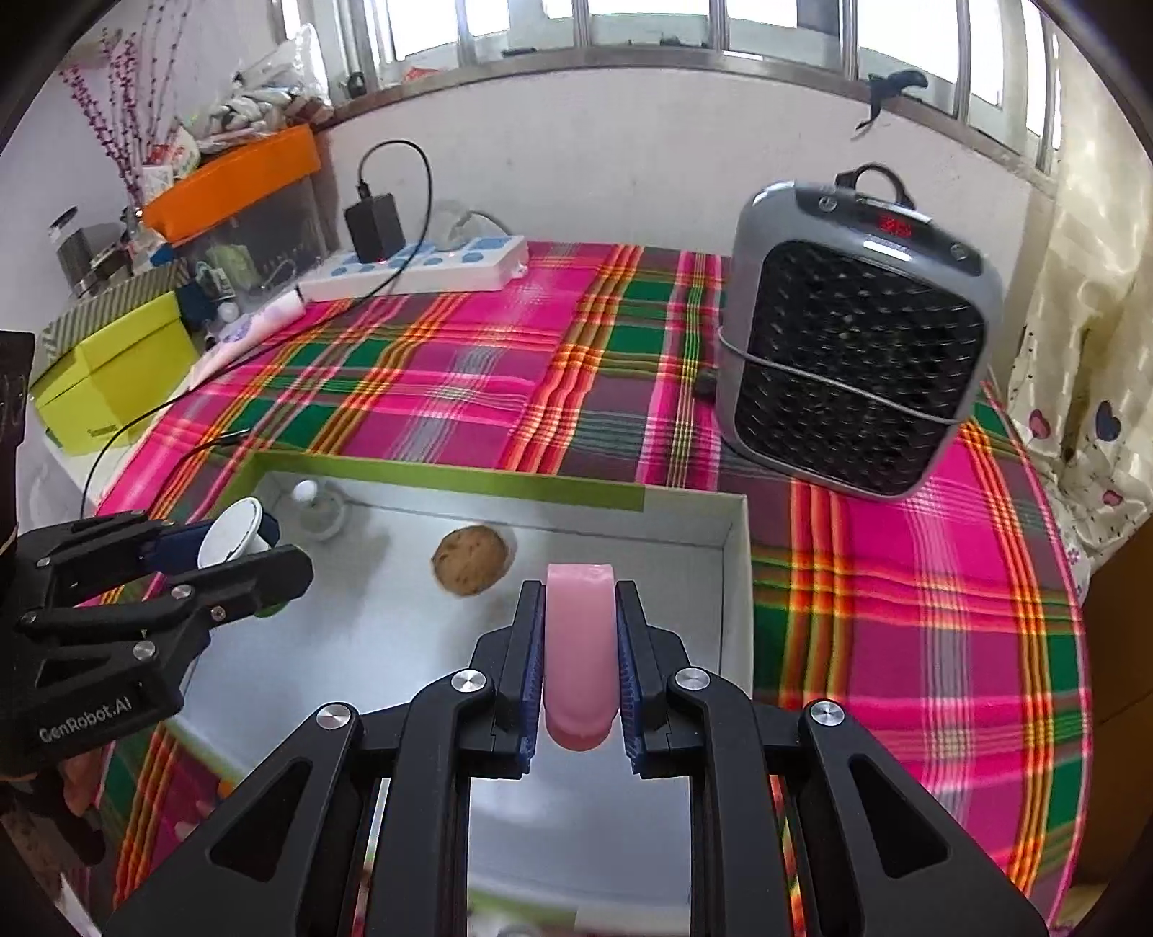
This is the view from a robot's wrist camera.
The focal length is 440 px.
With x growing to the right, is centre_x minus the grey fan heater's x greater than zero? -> No.
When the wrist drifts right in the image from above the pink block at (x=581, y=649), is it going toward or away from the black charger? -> Away from.
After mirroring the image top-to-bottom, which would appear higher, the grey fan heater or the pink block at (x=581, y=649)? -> The pink block.
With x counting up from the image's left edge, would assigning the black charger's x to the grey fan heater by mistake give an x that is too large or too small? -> Too small.
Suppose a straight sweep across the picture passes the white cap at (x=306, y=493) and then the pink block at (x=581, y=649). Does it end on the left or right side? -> Right.
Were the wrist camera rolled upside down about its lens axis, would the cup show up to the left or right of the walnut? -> Right.
